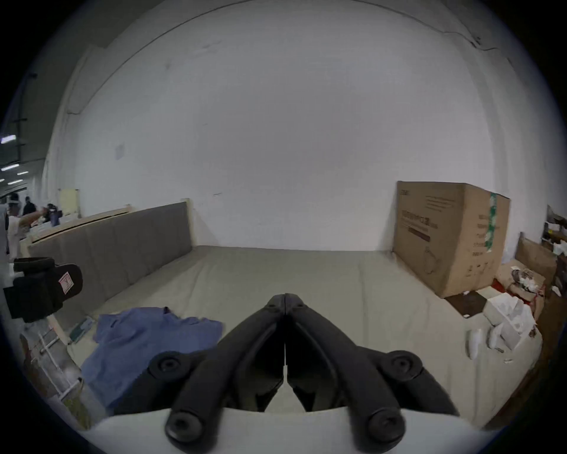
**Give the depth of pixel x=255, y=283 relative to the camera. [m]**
About 0.717 m from the camera.

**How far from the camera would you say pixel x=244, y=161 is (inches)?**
Depth: 41.2 in.

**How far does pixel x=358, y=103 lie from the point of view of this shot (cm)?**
Roughly 84.2 cm from the viewpoint.

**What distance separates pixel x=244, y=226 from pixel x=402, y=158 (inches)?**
~47.1 in

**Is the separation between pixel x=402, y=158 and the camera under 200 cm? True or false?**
True.

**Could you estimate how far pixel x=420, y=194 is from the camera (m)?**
Approximately 0.690 m.

